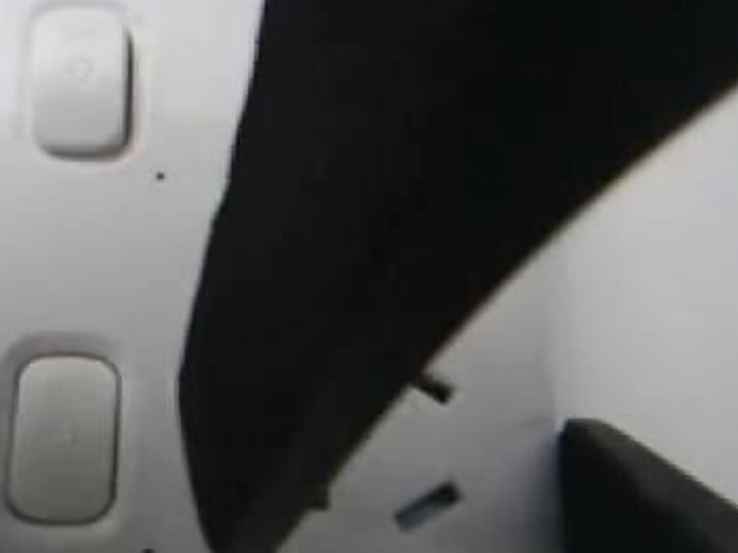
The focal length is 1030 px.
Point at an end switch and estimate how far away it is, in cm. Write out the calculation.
Pixel: (64, 436)
Edge pixels: (59, 525), (65, 357)
Span in pixels = √((65 - 59)² + (525 - 357)²) = 168 px
Real span ≈ 1.7 cm
Depth = focal length × real span / span in pixels = 1030 × 1.7 / 168 = 10.4 cm
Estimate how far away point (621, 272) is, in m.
0.15
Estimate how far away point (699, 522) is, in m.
0.09
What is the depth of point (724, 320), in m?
0.15
